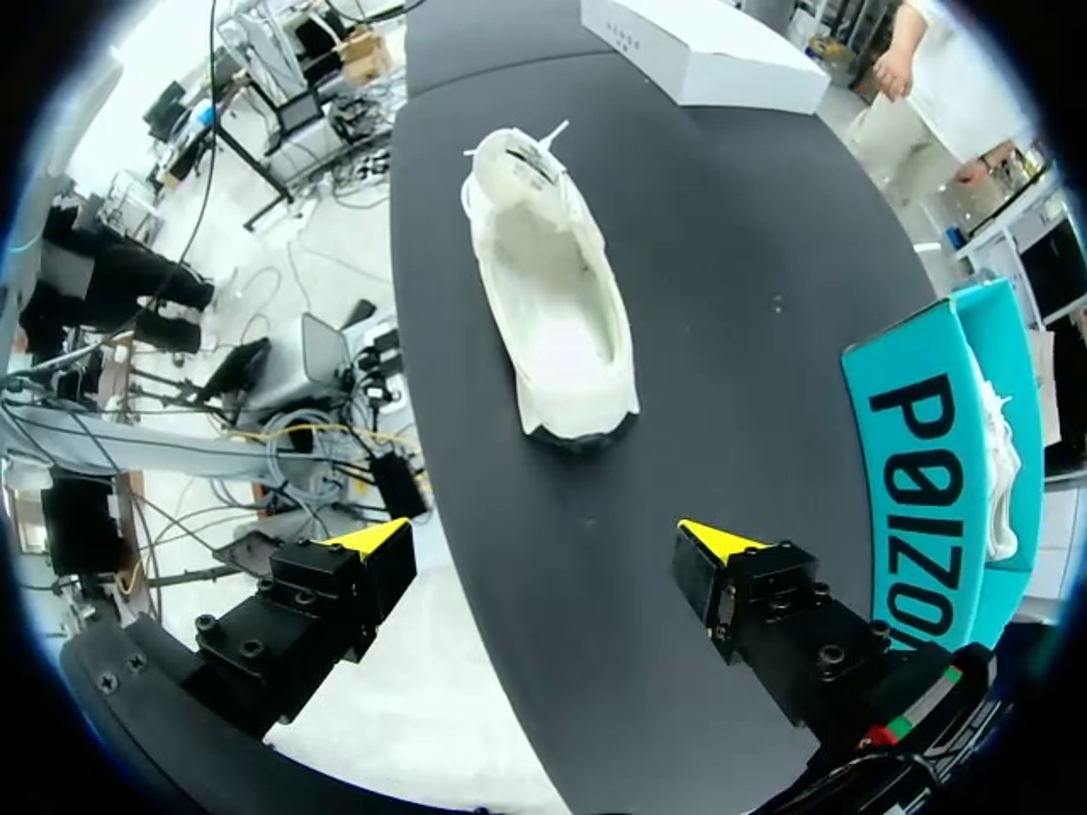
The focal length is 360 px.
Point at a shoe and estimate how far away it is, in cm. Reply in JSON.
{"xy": [561, 394], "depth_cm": 18.8}
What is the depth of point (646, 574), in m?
0.262
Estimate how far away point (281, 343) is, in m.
0.836
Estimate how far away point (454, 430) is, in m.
0.296
